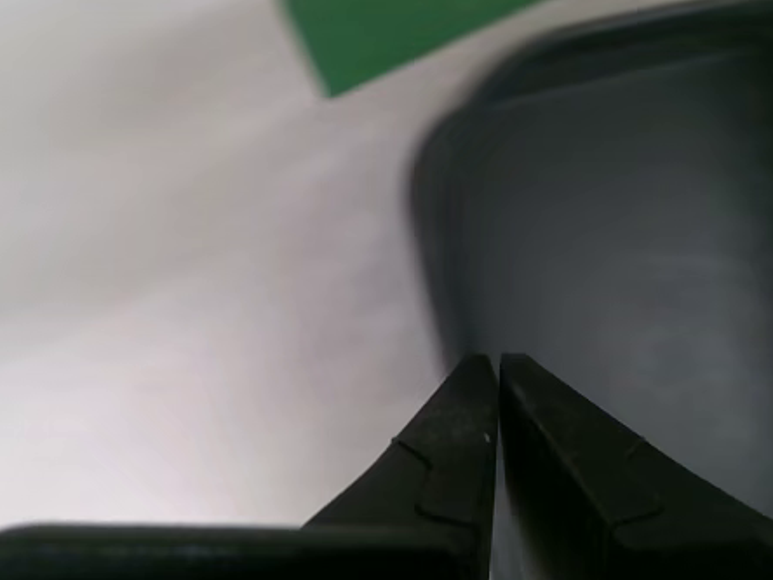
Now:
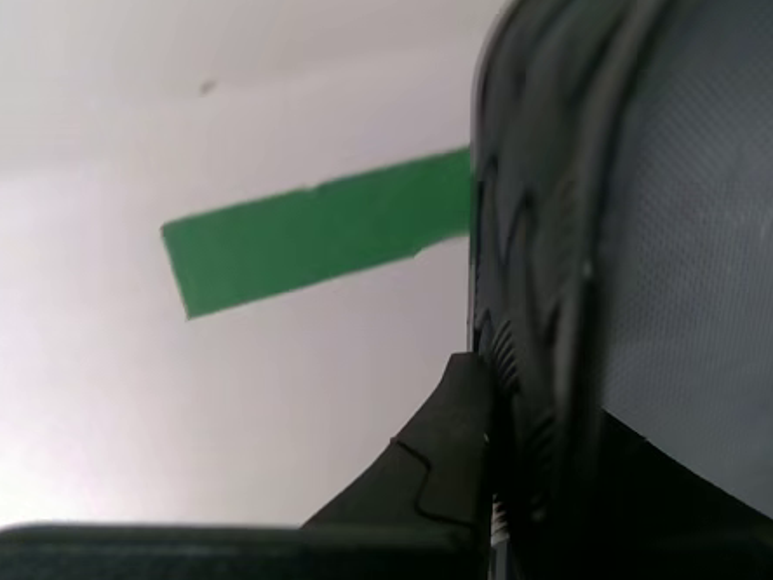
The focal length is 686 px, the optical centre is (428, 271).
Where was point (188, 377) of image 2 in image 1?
[336, 170]
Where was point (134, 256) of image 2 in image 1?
[255, 36]
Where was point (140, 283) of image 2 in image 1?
[266, 66]
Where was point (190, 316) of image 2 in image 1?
[327, 98]
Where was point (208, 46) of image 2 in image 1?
out of view
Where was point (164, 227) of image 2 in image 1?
out of view
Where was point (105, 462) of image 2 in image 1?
[264, 281]
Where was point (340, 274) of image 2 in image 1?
[480, 27]
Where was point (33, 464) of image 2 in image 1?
[189, 293]
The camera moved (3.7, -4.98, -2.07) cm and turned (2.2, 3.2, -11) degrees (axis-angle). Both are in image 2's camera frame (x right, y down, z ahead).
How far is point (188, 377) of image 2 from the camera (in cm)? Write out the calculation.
Same point in image 1: (336, 170)
Lens distortion: small
With the camera's turn undone = (336, 170) rotated by (-2.2, -3.2, 11) degrees = (316, 177)
Disparity in y = 177 - 377 = -200 px
Pixels from centre = 177 - 271 = -94 px
Depth = (focal length · move down - pixels from centre · move ahead) / disparity = (686 · (-4.98) - (-94) · (-2.07)) / (-200) = (-3416.28 - 194.58) / (-200) = -3610.86 / (-200) = 18.1 cm
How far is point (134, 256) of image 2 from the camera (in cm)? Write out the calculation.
Same point in image 1: (255, 36)
Lens distortion: small
With the camera's turn undone = (255, 36) rotated by (-2.2, -3.2, 11) degrees = (262, 30)
Disparity in y = 30 - 256 = -226 px
Pixels from centre = 30 - 271 = -241 px
Depth = (focal length · move down - pixels from centre · move ahead) / disparity = (686 · (-4.98) - (-241) · (-2.07)) / (-226) = (-3416.28 - 498.87) / (-226) = -3915.15 / (-226) = 17.3 cm
